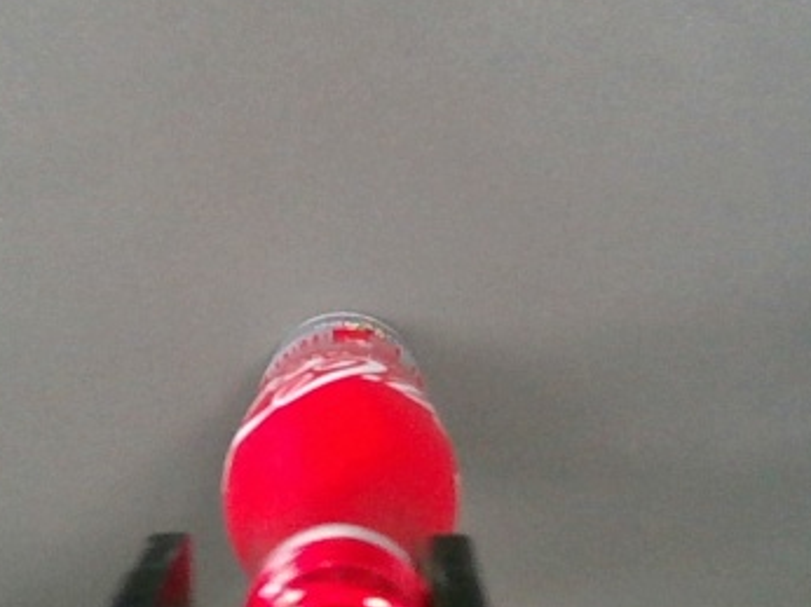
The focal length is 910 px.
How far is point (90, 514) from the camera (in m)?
0.297
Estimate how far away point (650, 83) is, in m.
0.294
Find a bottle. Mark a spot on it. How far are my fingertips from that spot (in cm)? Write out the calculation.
Where the fingertips would meet: pixel (293, 581), depth: about 15.5 cm
Bottle: pixel (343, 481), depth: about 15.8 cm
Forward = object depth - fingertip depth = 15.8 - 15.5 = 0.3 cm
Right of the fingertips: about 0.8 cm
Down from the fingertips: about -1.6 cm
Distance = sqrt(forward^2 + right^2 + down^2) = sqrt(0.3^2 + 0.8^2 + (-1.6)^2) = 1.8 cm
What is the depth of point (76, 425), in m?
0.295
